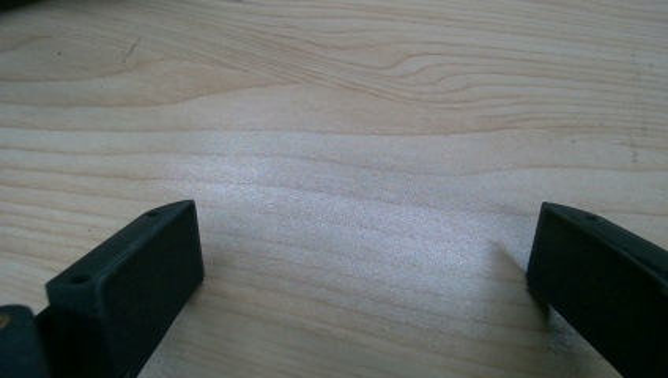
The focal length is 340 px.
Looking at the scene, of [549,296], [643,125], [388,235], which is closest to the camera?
[549,296]

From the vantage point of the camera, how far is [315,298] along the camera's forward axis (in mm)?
101

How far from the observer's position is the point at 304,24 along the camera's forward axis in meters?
0.156

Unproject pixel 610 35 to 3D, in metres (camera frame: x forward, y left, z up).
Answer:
(0.155, -0.126, 0.070)

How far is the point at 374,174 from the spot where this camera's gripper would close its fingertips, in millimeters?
17

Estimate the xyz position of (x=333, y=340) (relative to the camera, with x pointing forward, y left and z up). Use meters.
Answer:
(0.096, 0.000, -0.042)

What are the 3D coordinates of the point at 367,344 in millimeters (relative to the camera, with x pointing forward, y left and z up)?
(96, -10, -43)

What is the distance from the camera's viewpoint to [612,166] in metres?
0.123

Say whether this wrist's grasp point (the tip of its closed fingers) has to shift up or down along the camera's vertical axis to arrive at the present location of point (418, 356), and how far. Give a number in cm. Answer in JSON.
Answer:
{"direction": "down", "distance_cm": 3.8}

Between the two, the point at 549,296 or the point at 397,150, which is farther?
the point at 397,150

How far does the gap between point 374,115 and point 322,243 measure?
0.180 feet

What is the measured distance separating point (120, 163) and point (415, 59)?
0.123m

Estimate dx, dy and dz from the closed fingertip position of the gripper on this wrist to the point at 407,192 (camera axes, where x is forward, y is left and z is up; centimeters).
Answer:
(0.5, -1.6, 0.7)

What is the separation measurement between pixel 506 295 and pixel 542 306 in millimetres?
11

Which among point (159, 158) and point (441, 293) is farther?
point (159, 158)

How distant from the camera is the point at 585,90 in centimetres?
13.9

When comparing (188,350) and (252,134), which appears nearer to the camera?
(188,350)

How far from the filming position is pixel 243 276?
0.104 metres

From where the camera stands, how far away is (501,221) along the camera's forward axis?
0.369 ft

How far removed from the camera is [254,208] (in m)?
0.114

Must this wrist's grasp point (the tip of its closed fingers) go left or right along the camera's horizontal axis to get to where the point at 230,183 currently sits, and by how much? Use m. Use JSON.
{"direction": "left", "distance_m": 0.044}

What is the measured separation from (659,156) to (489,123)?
61 millimetres

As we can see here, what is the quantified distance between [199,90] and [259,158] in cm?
4.2

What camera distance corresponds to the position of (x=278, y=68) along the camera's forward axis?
0.470 feet

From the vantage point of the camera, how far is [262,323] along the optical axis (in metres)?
0.098

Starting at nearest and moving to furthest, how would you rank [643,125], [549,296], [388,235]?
1. [549,296]
2. [388,235]
3. [643,125]

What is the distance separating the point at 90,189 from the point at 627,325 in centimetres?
15.0
